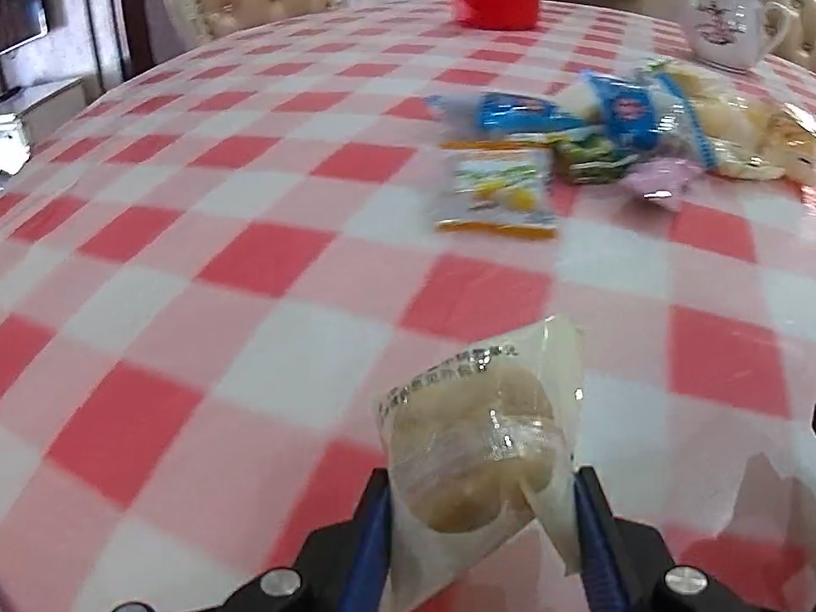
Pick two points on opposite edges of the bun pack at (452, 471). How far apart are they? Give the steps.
Actual size ≈ 3.8 cm
Edge pixels: (388, 472), (573, 470)
Size in the image = √((573 − 388)² + (472 − 470)²) = 185 px
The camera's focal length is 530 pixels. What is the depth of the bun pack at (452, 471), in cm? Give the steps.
Depth = focal length × actual size / size in the image = 530 × 3.8 / 185 = 10.9 cm
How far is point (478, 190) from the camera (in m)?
0.251
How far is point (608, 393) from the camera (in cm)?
19.2
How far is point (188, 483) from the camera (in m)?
0.152
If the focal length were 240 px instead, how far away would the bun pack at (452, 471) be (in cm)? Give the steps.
Depth = focal length × actual size / size in the image = 240 × 3.8 / 185 = 4.9 cm
